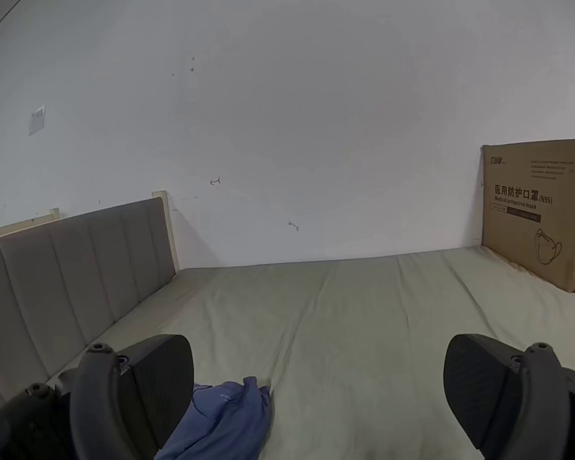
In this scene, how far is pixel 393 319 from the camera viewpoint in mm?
616

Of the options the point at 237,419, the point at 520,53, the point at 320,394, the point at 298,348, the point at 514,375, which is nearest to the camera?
the point at 514,375

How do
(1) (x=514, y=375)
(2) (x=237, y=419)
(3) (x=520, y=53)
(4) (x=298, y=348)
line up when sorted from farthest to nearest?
(3) (x=520, y=53) → (4) (x=298, y=348) → (2) (x=237, y=419) → (1) (x=514, y=375)

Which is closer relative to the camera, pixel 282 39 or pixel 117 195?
pixel 282 39

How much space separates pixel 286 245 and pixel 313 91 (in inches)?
26.75

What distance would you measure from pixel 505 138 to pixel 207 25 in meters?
1.551

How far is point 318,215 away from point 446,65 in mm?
935

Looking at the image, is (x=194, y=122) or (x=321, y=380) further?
(x=194, y=122)

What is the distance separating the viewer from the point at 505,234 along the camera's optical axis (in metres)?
0.859

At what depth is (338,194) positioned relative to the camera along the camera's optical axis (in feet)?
3.541

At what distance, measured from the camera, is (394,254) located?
110.8 cm

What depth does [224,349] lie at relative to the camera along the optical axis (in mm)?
576

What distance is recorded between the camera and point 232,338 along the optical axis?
621mm

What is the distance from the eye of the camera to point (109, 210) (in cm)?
77.3

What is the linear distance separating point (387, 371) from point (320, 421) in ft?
0.564

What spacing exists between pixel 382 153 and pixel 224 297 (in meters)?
0.844

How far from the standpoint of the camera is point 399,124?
98.7 centimetres

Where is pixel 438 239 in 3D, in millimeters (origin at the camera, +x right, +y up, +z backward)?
(694, -47, -1074)

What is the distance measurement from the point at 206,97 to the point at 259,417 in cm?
117.0

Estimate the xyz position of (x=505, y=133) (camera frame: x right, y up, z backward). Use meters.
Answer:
(1.047, 0.471, -0.909)

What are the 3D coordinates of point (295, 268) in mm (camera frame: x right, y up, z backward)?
(33, -161, -1081)

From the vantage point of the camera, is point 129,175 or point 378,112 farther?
point 129,175

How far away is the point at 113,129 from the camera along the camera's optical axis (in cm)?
111.6
